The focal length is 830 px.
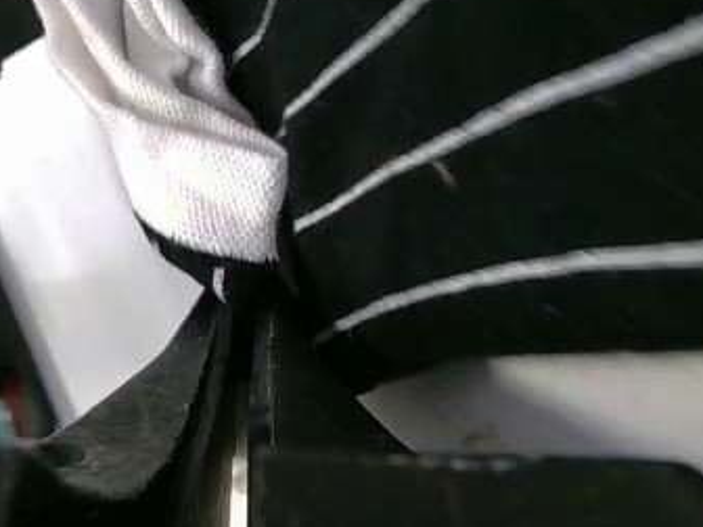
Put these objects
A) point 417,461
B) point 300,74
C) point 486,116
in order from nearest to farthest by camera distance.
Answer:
point 417,461 < point 486,116 < point 300,74

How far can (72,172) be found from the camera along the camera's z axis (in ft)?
0.963

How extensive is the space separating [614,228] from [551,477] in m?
0.047

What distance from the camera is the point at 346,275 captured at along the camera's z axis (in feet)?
0.384

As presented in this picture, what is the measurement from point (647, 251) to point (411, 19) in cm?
3.6

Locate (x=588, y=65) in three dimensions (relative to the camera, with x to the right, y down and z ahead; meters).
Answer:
(0.021, -0.018, 0.074)

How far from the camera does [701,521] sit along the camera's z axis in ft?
0.113

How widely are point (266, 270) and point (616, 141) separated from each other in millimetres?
73

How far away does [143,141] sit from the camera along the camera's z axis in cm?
12.9

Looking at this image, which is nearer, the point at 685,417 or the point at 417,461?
the point at 417,461

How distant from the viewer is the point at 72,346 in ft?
1.216

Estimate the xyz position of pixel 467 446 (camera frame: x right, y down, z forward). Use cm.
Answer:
(1.6, 2.6, 12.1)

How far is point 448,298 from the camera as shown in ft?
0.330

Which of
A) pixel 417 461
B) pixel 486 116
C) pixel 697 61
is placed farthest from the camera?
pixel 486 116

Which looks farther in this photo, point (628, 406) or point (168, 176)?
point (168, 176)

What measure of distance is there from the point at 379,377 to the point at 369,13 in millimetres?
54

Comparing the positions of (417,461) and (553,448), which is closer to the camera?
(417,461)

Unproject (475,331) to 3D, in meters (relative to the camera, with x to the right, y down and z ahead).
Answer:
(0.014, 0.008, 0.099)

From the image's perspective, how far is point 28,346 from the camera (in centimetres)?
48.2

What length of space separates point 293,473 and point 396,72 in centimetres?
6.9

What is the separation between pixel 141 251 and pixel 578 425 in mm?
166

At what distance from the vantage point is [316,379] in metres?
0.099

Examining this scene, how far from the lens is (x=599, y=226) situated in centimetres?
7.9
